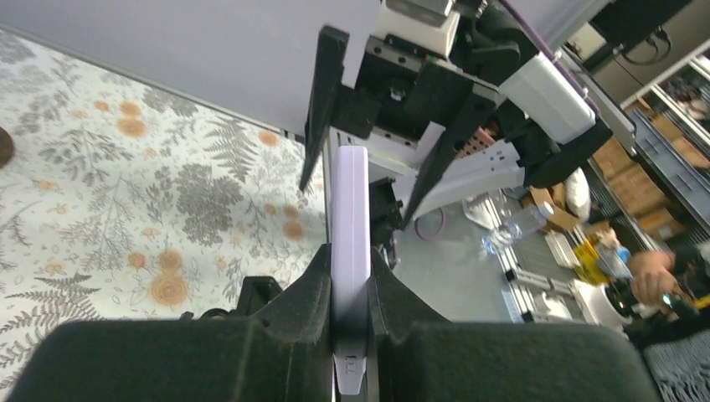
As seen in the photo, which lies farther from the camera: the spot at pixel 79,248 or the spot at pixel 439,75? Tell me briefly.
The spot at pixel 79,248 is the farther one.
Next: the spot at pixel 552,120 or the spot at pixel 346,229, which is closer to the camera? Tell me briefly.
The closer one is the spot at pixel 346,229.
Q: distance between the spot at pixel 414,35 and the spot at pixel 523,58? Report lengths in inches. Tell me briefly.
About 6.1 inches, straight-line.
I want to know how far the spot at pixel 414,35 is from the camera. Report lengths in inches. Tell me briefly.
That's 10.3 inches.
how far the spot at pixel 657,206 from the spot at pixel 79,248
Report lengths in inches. Tell me briefly.
They're about 163.3 inches apart.
